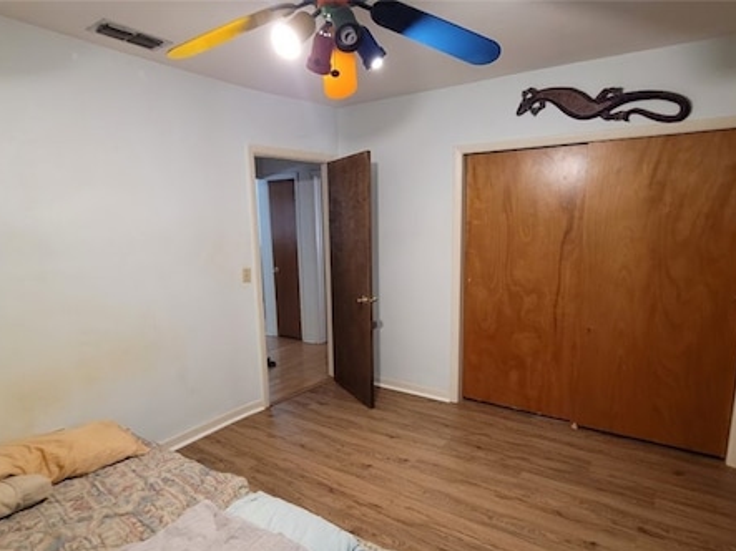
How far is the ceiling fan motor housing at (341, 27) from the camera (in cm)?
135.4
